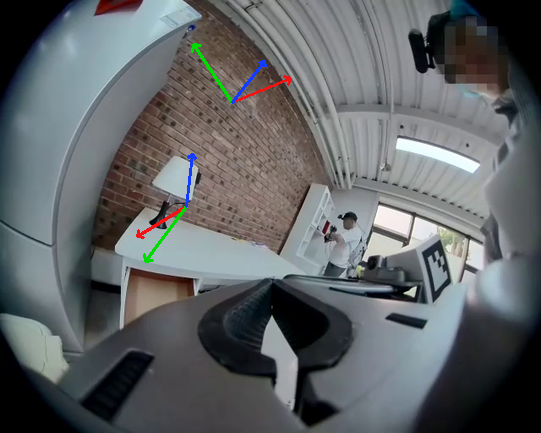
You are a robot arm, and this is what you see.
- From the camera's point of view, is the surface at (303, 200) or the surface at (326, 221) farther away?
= surface at (326, 221)
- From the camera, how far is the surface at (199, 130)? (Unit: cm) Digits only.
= 78.1
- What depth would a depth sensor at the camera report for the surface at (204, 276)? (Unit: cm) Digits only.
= 50.3
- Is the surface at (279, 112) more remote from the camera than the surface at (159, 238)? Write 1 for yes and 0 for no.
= 1
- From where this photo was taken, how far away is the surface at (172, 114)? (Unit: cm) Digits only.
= 60.1
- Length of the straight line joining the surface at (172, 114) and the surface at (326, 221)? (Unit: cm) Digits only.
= 278.1
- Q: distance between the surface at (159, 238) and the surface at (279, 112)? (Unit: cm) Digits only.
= 161.5
